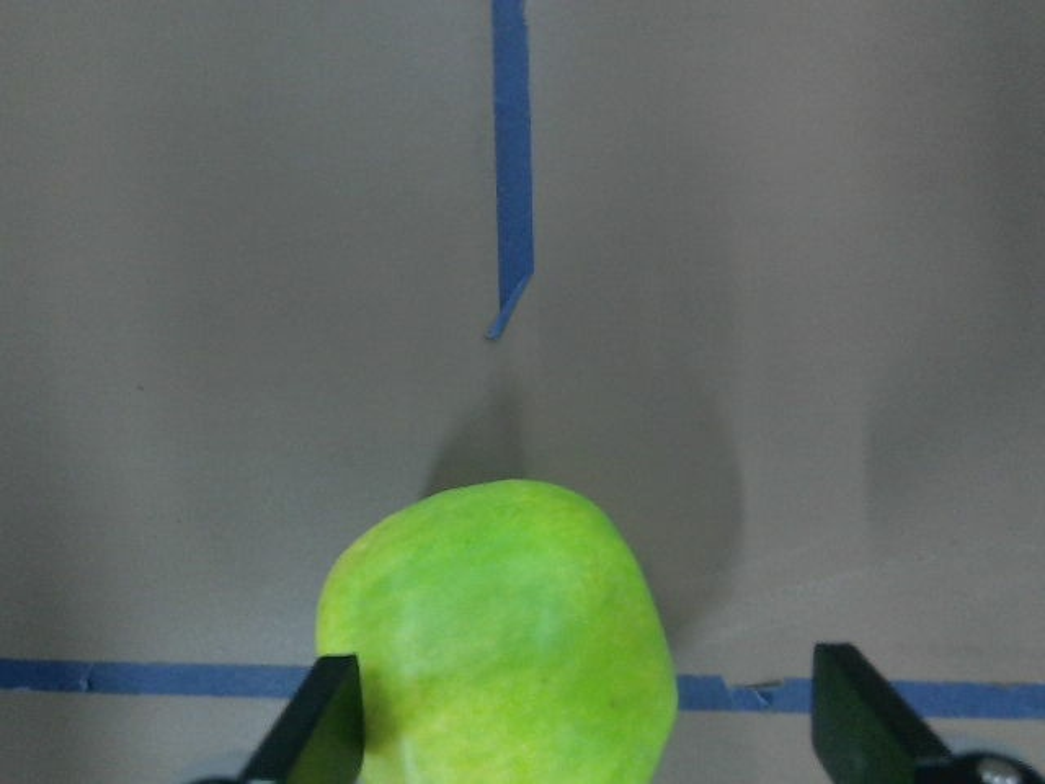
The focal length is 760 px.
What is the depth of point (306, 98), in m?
0.216
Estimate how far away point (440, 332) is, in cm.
21.4
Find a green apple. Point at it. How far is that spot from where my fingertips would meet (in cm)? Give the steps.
Where the fingertips would meet: at (581, 665), depth ≈ 16.0 cm
Green apple: at (495, 611), depth ≈ 15.6 cm
Ahead = object depth - fingertip depth = 15.6 - 16.0 = -0.4 cm
Right of the fingertips ≈ -1.8 cm
Down from the fingertips ≈ -1.2 cm
Straight-line distance = sqrt(ahead^2 + right^2 + down^2) = sqrt((-0.4)^2 + (-1.8)^2 + (-1.2)^2) = 2.2 cm
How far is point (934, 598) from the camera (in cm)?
19.9
